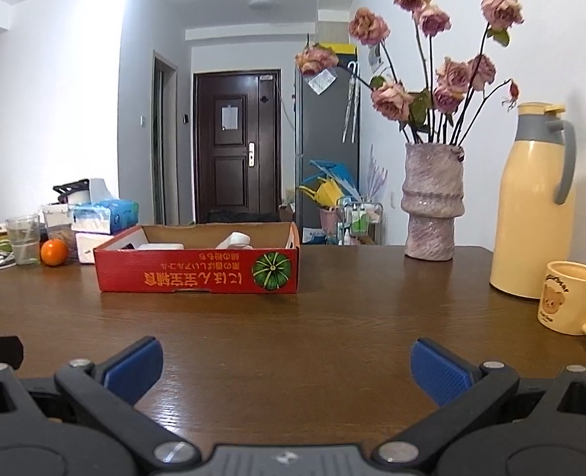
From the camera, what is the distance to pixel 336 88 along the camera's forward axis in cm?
312.9

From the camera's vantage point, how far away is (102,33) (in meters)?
2.56

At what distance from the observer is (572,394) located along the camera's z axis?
0.225 ft

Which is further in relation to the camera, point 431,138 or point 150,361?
point 431,138

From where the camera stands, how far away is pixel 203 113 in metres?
4.81

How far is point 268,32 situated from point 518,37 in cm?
430.0

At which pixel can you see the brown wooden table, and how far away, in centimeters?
(313, 316), 48.6 centimeters

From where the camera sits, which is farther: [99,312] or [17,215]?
[17,215]

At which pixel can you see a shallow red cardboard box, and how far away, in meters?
(198, 275), 0.558 meters

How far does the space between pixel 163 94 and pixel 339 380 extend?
4.40 m

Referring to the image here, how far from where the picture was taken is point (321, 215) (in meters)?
3.22

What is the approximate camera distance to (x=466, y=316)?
1.553ft

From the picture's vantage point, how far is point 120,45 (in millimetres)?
2603

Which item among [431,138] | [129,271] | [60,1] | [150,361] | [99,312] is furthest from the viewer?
[60,1]

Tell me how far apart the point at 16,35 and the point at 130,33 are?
1.23 metres

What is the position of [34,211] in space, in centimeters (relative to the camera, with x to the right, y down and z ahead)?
(-231.0, -25.4, 284.2)

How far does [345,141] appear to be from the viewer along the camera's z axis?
10.607ft

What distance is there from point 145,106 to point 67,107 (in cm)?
83.6

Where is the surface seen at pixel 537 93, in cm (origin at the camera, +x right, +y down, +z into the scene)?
(55.2, -33.1, 68.9)
